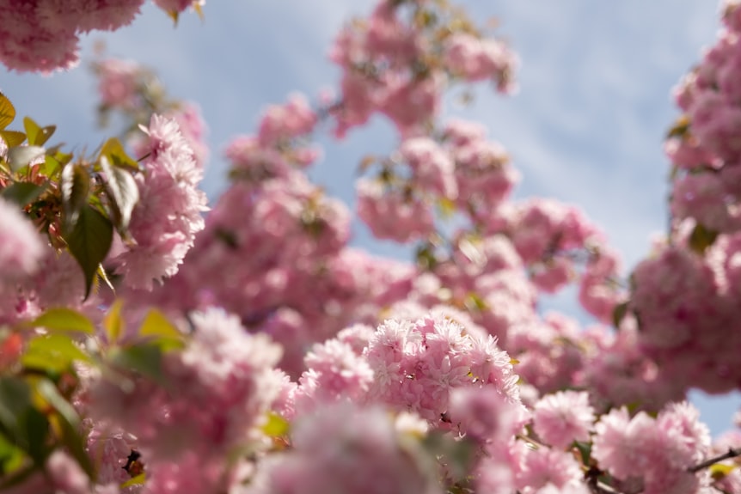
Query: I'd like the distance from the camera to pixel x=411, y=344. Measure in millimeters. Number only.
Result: 515
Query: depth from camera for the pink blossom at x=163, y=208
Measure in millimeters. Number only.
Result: 484
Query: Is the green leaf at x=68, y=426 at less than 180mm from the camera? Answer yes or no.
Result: no
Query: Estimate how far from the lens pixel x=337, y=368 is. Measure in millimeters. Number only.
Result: 435
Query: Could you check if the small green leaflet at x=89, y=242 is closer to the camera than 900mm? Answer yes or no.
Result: yes
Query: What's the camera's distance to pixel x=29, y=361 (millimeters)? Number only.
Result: 335
